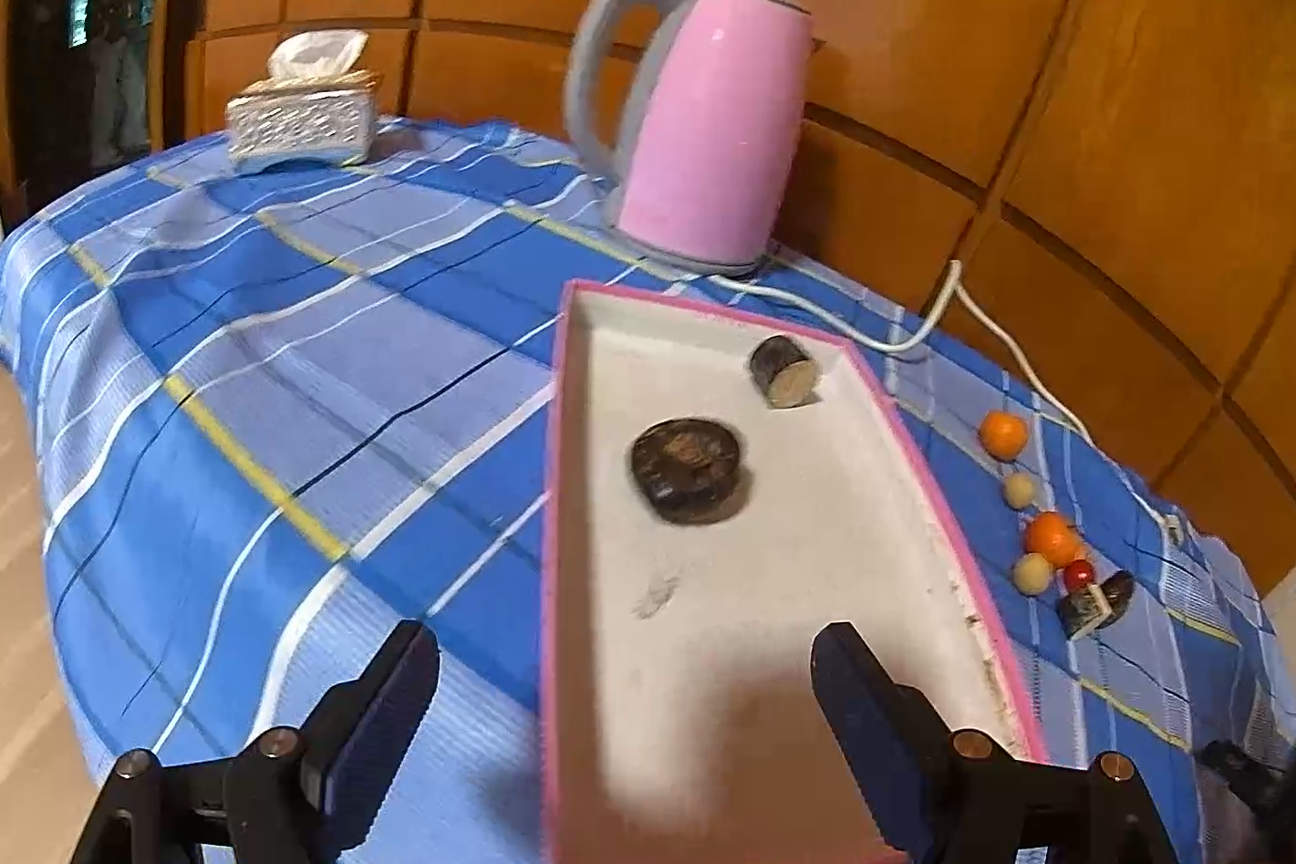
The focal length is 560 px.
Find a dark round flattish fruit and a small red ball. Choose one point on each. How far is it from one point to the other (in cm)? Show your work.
Dark round flattish fruit: pixel (688, 470), depth ≈ 22.5 cm
Small red ball: pixel (1080, 572), depth ≈ 28.1 cm
Offset in the image plane ≈ 29.0 cm
Depth offset = 28.1 - 22.5 = 5.6 cm
Total distance = √(offset in the image plane² + depth offset²) = √(29.0² + 5.6²) = 29.5 cm
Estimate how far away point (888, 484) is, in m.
0.284
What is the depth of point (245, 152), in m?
0.439
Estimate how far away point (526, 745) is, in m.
0.162
